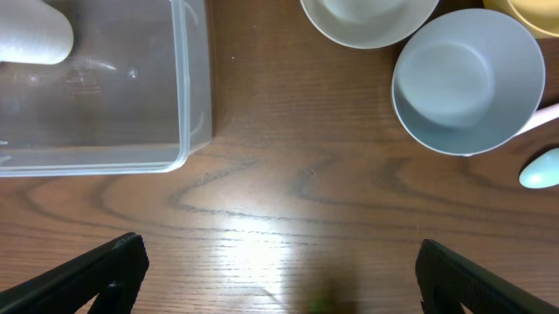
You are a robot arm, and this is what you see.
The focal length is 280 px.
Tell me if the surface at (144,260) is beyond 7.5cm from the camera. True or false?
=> True
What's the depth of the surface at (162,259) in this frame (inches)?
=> 13.2
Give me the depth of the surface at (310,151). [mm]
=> 300
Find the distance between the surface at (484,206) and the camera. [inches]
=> 11.4
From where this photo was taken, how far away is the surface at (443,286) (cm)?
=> 7.6
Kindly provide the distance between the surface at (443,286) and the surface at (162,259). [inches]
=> 12.9
